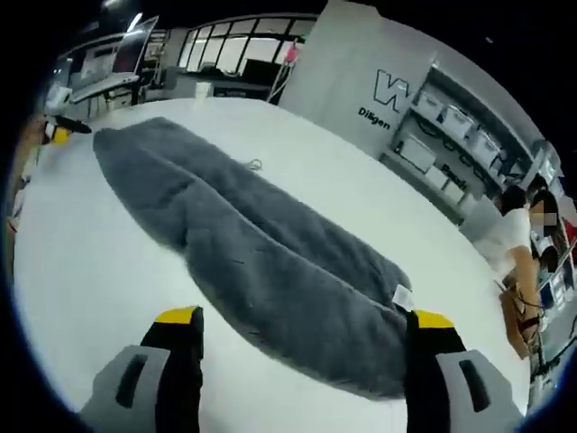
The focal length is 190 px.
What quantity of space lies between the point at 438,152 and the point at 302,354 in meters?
2.59

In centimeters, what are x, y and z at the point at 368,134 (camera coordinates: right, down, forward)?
(91.8, -118.6, 219.6)

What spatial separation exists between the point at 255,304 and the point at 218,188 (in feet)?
0.59

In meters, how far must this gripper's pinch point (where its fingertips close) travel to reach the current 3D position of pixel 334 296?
0.08

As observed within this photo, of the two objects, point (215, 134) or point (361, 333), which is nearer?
point (361, 333)

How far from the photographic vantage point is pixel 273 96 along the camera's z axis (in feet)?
7.66

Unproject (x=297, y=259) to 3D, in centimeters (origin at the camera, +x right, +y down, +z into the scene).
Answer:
(0.0, 3.9, 21.7)

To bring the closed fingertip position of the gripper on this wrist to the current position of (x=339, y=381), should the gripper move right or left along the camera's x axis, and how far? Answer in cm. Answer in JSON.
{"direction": "right", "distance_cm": 2.7}

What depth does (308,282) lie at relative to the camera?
0.20m

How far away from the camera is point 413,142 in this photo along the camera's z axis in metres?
1.62

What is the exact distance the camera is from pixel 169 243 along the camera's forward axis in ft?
0.57

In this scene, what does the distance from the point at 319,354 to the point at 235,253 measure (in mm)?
131

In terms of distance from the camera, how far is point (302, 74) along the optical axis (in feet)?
6.73

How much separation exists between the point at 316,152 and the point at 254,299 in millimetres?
485

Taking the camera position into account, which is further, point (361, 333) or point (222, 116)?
point (222, 116)

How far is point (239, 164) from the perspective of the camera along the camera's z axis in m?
0.33

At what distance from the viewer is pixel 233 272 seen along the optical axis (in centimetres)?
17.2

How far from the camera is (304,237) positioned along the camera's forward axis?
0.25 m

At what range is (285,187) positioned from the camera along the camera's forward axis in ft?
1.11

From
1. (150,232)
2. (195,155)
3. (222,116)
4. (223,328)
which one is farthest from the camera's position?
(222,116)

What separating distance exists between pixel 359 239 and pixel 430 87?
8.223 ft

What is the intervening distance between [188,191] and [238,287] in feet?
0.49

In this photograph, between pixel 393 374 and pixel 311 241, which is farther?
pixel 311 241

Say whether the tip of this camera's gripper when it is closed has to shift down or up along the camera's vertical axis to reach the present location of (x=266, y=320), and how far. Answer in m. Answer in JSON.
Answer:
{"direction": "down", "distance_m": 0.030}

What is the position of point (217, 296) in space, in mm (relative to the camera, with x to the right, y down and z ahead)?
(-74, 65, 156)

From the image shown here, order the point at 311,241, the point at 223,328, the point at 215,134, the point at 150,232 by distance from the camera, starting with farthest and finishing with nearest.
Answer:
the point at 215,134 → the point at 311,241 → the point at 150,232 → the point at 223,328

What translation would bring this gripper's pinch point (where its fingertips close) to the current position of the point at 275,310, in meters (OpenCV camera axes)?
(-0.033, 0.024, 0.036)
